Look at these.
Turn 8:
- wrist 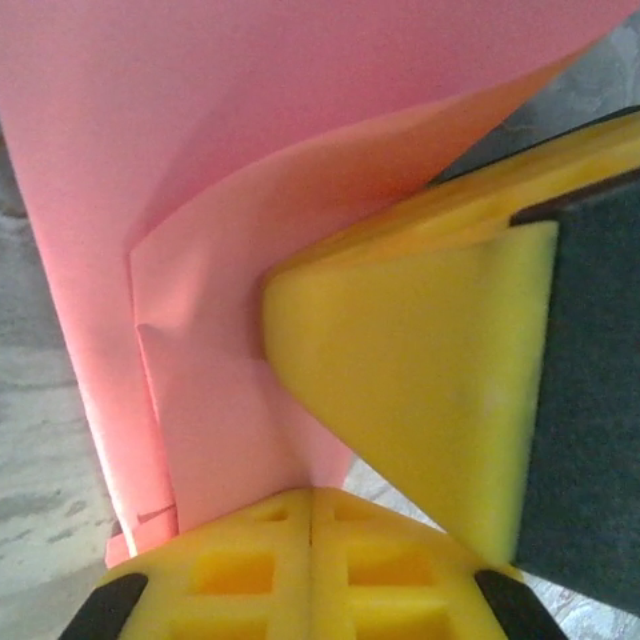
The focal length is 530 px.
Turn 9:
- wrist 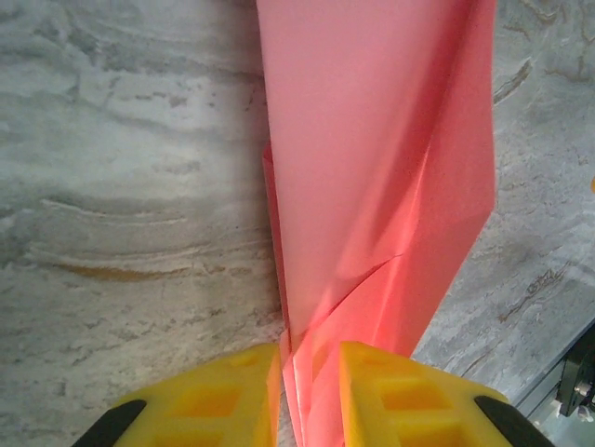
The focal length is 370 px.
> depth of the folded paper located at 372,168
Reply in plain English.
It's roughly 101 mm from the lens.
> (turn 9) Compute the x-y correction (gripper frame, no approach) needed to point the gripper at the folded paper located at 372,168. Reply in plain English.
18 mm right and 42 mm up.
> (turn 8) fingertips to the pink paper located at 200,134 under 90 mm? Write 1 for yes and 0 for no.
1
